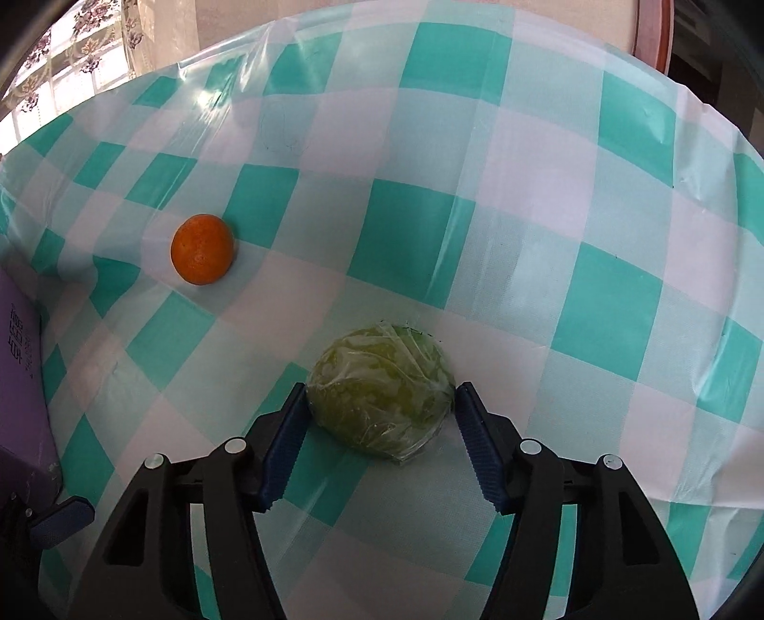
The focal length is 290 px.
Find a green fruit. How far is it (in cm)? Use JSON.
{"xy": [380, 388], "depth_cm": 9.6}
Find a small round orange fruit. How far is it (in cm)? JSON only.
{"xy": [203, 242], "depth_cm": 14.4}
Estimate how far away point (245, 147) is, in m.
0.178
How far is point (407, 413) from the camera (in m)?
0.096
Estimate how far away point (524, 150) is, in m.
0.117
